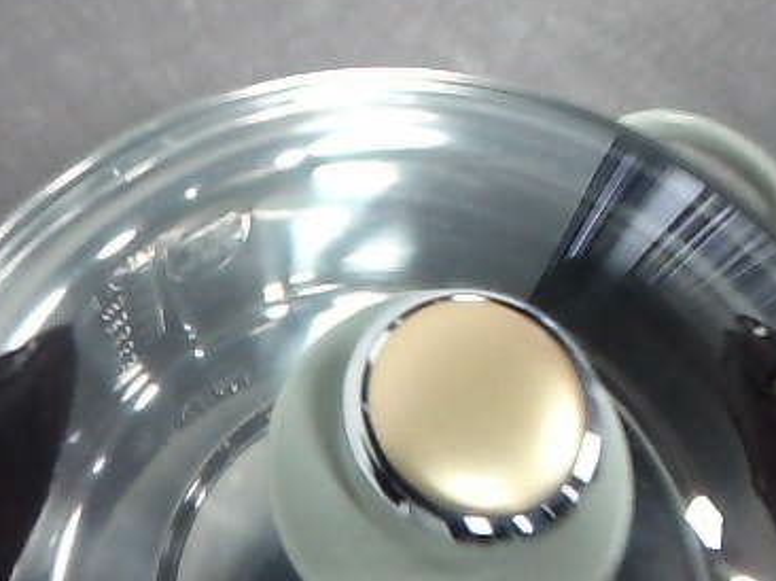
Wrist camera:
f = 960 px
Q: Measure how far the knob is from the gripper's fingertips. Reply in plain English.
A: That's about 0.05 m.
